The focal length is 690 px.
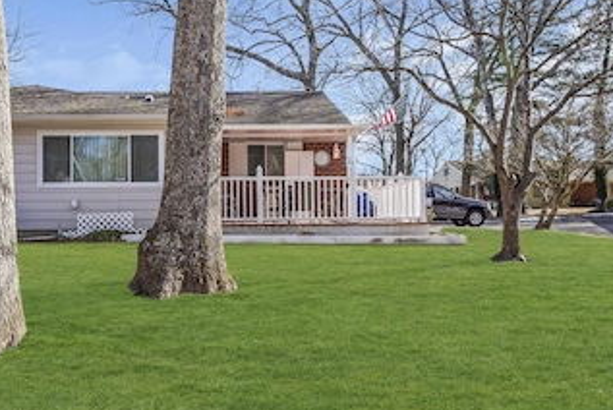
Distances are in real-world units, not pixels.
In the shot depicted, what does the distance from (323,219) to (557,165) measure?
12.7 metres

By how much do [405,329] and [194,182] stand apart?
9.29ft

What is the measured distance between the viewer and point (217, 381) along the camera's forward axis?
463 centimetres

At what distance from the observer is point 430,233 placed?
53.9 ft

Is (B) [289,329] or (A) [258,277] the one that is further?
(A) [258,277]

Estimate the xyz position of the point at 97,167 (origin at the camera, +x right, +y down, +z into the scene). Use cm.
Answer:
(-499, -89, 1622)

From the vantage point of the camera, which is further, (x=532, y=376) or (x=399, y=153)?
(x=399, y=153)

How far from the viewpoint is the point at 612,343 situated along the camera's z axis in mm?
5658

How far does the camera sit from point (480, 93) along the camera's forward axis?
1245cm

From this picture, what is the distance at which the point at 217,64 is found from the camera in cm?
768

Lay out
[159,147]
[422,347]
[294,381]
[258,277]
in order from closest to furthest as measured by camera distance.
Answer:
[294,381] < [422,347] < [258,277] < [159,147]

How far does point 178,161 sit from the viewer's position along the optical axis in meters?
7.52

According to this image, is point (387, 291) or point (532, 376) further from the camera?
point (387, 291)

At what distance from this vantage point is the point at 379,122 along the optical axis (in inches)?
738

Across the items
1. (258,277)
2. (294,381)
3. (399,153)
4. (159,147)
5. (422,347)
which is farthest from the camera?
(399,153)

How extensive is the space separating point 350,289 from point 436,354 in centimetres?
288

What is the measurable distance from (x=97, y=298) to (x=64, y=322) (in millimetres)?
1067

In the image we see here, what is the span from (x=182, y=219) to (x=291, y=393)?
11.3ft

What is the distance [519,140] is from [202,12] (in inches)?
430

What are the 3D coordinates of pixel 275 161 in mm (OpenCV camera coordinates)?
(-865, -1176, 18871)

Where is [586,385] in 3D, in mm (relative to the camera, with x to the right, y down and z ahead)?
(1817, 1181, 4634)

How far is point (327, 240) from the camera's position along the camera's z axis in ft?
49.3

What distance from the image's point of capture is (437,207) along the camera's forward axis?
27.0 metres
